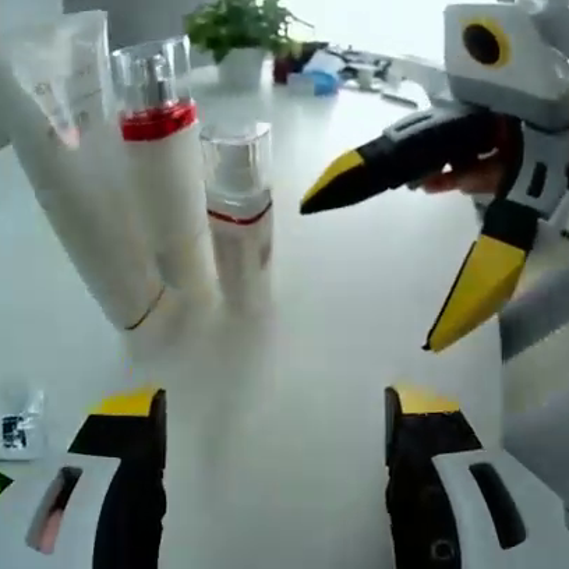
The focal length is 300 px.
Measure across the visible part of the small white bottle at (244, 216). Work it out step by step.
True size ≈ 3.2 cm
Opposite edges: (207, 219), (271, 215)
Size in pixels = √((271 - 207)² + (219 - 215)²) = 64 px
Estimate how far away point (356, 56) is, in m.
1.072
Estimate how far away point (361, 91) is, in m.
0.812
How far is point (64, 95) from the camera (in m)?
0.074
